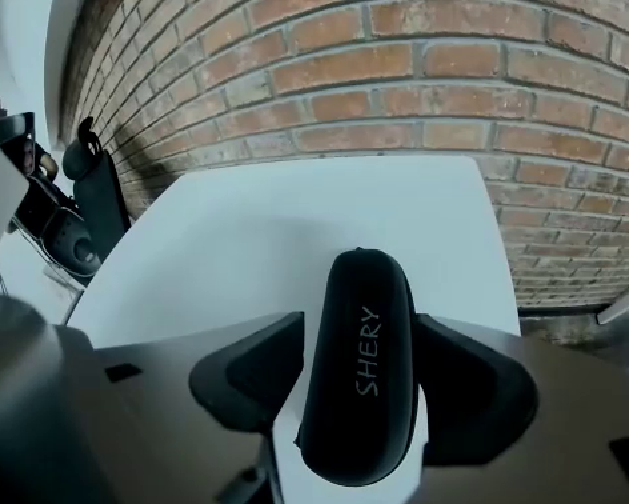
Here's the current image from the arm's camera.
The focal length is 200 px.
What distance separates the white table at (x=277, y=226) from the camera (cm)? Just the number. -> 29.7
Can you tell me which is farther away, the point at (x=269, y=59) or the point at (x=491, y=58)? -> point at (x=269, y=59)
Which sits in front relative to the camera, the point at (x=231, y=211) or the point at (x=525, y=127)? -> point at (x=525, y=127)
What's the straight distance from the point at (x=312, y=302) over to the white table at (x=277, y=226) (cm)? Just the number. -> 13.4
